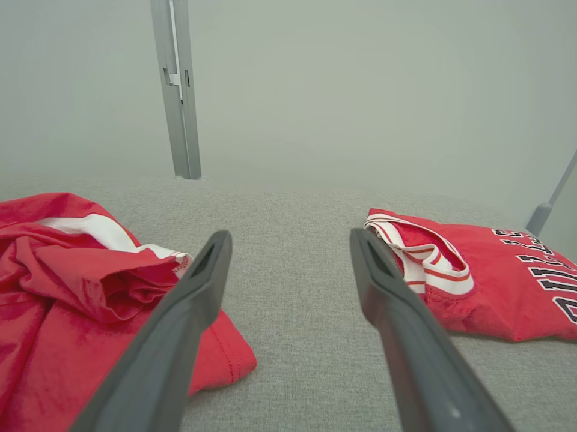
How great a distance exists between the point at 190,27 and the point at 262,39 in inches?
6.22

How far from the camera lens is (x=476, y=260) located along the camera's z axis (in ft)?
0.977

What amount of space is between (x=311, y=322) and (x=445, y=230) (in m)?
0.201

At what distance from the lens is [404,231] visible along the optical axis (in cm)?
33.3

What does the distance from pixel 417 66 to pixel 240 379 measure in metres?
0.701

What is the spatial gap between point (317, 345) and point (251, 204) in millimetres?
222

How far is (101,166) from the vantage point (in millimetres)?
789

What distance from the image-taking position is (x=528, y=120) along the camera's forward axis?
69.4 cm

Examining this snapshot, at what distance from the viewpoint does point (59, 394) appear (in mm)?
165

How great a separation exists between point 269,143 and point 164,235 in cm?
47.9

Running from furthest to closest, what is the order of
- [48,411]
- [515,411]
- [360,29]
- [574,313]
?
[360,29], [574,313], [515,411], [48,411]

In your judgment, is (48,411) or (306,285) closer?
(48,411)

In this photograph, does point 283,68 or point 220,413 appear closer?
point 220,413

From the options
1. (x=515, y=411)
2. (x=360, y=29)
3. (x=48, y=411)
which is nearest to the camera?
(x=48, y=411)

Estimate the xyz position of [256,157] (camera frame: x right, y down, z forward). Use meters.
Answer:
(-0.082, -0.151, 0.767)

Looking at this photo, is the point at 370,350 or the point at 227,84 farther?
the point at 227,84

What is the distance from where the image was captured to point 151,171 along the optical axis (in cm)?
79.3

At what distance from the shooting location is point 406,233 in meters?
0.332

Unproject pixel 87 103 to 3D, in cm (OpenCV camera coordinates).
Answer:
(-49.8, -27.9, 70.9)

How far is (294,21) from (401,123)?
1.087 feet

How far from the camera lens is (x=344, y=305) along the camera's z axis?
0.847ft

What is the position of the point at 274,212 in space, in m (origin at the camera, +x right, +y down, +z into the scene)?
(-0.018, -0.005, 0.386)

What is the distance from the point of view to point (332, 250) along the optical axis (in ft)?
1.059
